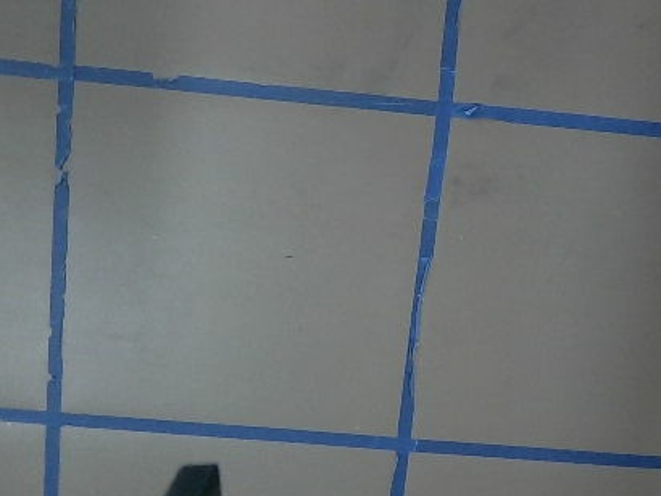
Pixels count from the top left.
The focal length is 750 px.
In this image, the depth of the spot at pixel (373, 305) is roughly 515 millimetres.
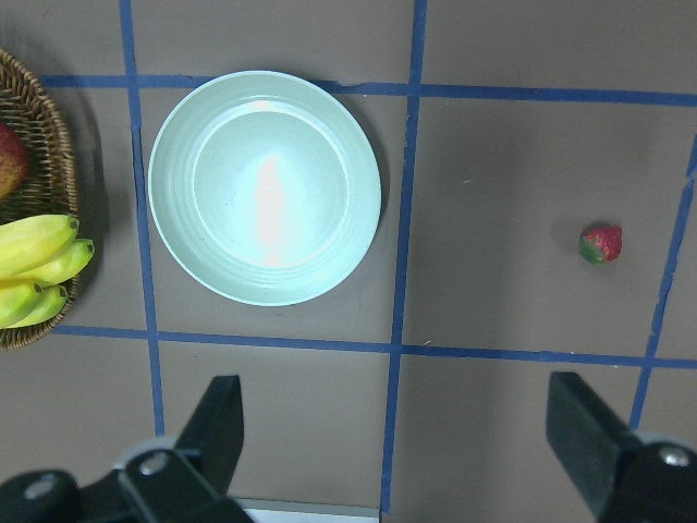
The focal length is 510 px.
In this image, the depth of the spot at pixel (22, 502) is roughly 88 millimetres.
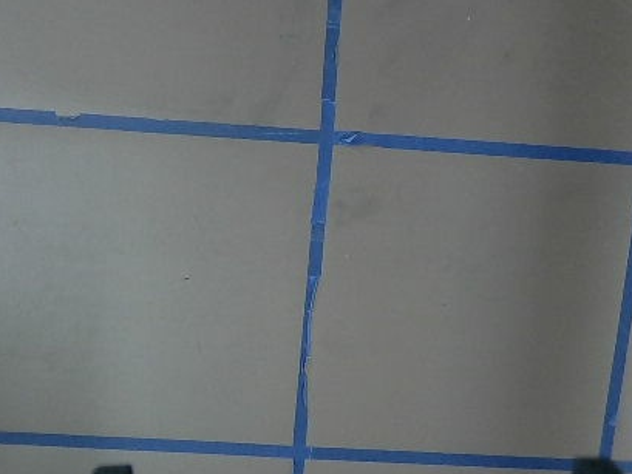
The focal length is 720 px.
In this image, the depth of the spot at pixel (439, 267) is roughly 531 millimetres.
